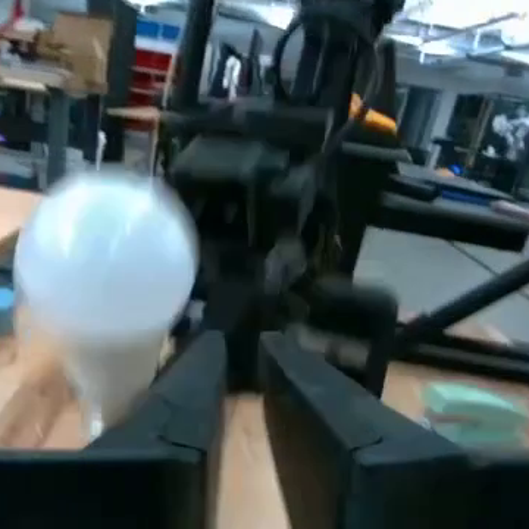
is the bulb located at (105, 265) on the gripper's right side no
